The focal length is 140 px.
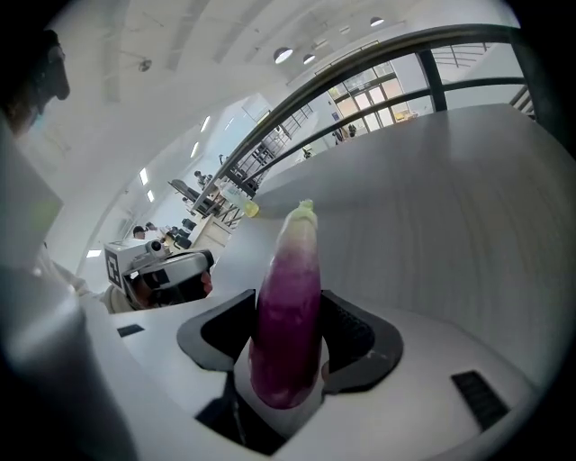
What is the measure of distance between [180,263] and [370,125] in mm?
9157

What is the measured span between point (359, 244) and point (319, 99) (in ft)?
26.34

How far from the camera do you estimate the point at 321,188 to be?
0.40 m

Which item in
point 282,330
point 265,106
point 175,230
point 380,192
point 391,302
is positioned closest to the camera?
point 282,330

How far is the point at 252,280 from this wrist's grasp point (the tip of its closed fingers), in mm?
286

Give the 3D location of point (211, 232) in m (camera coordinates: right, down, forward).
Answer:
(-1.053, 0.132, 1.673)

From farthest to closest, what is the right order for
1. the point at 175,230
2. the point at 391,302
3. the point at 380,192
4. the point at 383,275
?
the point at 175,230 → the point at 380,192 → the point at 383,275 → the point at 391,302

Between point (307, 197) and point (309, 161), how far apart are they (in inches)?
9.90

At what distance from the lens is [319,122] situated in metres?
5.86

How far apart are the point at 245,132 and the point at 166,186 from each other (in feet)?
14.01

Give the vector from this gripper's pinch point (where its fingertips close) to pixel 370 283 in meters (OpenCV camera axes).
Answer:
(0.128, 0.038, 0.072)

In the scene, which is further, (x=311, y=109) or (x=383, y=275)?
(x=311, y=109)

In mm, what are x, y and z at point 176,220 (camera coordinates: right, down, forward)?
(-5243, -126, 5207)

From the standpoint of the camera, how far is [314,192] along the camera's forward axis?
0.41 metres

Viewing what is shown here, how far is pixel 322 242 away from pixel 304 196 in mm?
198

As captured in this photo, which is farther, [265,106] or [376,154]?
[265,106]

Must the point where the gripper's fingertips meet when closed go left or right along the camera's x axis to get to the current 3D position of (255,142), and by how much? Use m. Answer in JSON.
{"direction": "left", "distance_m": 0.218}

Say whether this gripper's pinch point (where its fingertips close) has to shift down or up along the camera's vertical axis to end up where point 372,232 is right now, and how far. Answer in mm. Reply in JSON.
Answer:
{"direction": "up", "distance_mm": 35}

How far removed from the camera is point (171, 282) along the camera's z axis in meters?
0.12

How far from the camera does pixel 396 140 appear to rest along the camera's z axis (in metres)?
0.30

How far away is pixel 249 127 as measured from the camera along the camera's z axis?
486.5 cm

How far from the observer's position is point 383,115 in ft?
17.40

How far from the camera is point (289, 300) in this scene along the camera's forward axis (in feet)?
0.24

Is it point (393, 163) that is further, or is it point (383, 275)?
point (393, 163)

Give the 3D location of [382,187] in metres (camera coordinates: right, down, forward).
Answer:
(0.203, -0.077, 0.260)

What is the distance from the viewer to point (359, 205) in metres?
0.28

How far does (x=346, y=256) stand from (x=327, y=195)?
191 millimetres
